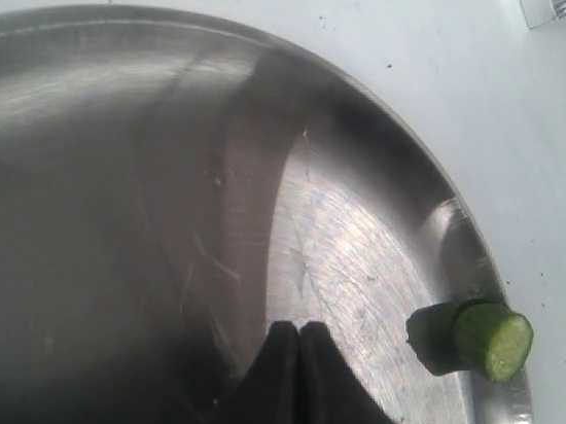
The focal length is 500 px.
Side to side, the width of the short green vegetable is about 30 millimetres.
